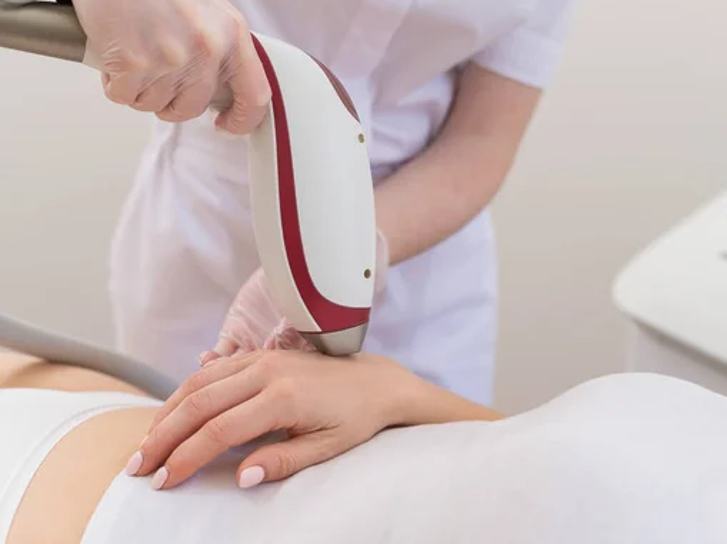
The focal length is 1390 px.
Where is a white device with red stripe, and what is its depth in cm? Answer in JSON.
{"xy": [313, 200], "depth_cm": 81.7}
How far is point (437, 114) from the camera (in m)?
1.174
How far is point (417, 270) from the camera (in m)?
1.205
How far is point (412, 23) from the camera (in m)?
1.058
